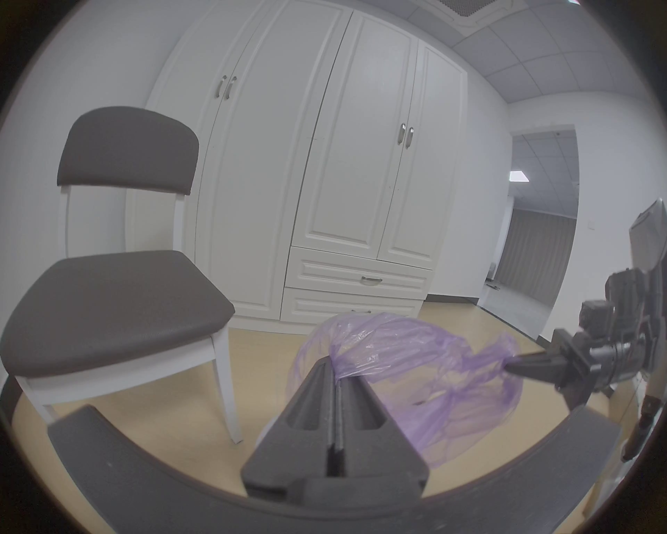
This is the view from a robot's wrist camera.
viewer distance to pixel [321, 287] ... 812 mm
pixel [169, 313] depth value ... 178 mm
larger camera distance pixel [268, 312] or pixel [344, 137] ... pixel [268, 312]
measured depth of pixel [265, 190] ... 637 mm
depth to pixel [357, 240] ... 788 mm
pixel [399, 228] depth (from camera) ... 818 mm
